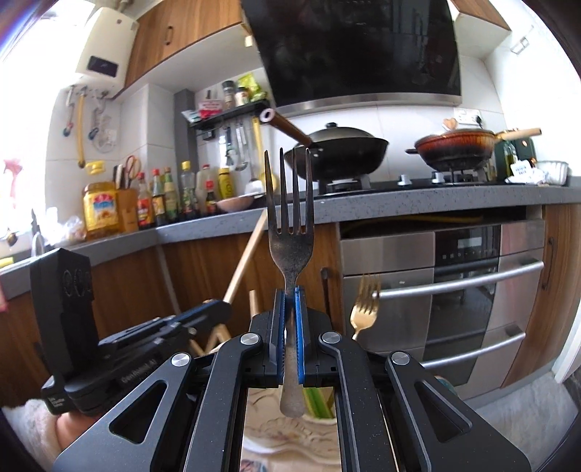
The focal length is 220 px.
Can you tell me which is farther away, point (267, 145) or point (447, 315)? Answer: Point (267, 145).
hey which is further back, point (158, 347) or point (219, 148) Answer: Point (219, 148).
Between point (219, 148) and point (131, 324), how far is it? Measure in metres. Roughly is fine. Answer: 0.92 metres.
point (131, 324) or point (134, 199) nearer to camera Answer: Point (131, 324).
